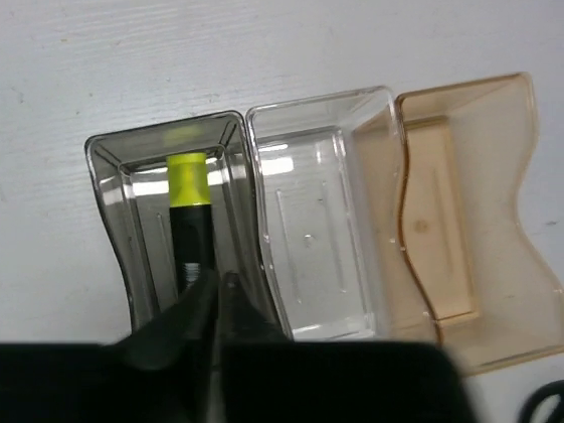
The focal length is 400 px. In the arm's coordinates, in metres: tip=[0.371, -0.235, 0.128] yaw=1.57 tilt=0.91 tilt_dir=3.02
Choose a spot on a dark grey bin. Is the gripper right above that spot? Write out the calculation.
Dark grey bin: pixel (112, 202)
Spot straight below the gripper: (203, 265)
Offset right in the image ~ -0.052 m
Offset up in the image ~ 0.035 m
Image right, in the arm's axes = (cos(yaw), sin(yaw)) = (cos(1.57), sin(1.57)) = (0.001, 1.000)
Image up, in the arm's axes = (-sin(yaw), cos(yaw)) = (-1.000, 0.001)
Move = offset right * image right + offset up * image up = -0.052 * (0.001, 1.000) + 0.035 * (-1.000, 0.001) = (-0.035, -0.052) m
New position = tip + move = (0.371, -0.235) + (-0.035, -0.052) = (0.336, -0.287) m
Distance to move = sqrt((-0.035)**2 + (-0.052)**2) = 0.063 m
Lined up (within 0.02 m)? 0.063 >= 0.02, so no
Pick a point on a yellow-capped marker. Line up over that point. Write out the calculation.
Yellow-capped marker: pixel (188, 192)
Spot straight below the gripper: (203, 265)
Offset right in the image ~ -0.010 m
Offset up in the image ~ 0.044 m
Image right, in the arm's axes = (cos(yaw), sin(yaw)) = (cos(1.57), sin(1.57)) = (0.001, 1.000)
Image up, in the arm's axes = (-sin(yaw), cos(yaw)) = (-1.000, 0.001)
Move = offset right * image right + offset up * image up = -0.010 * (0.001, 1.000) + 0.044 * (-1.000, 0.001) = (-0.044, -0.010) m
New position = tip + move = (0.371, -0.235) + (-0.044, -0.010) = (0.327, -0.245) m
Distance to move = sqrt((-0.044)**2 + (-0.010)**2) = 0.045 m
Lined up to begin with (within 0.02 m)? 0.045 >= 0.02, so no
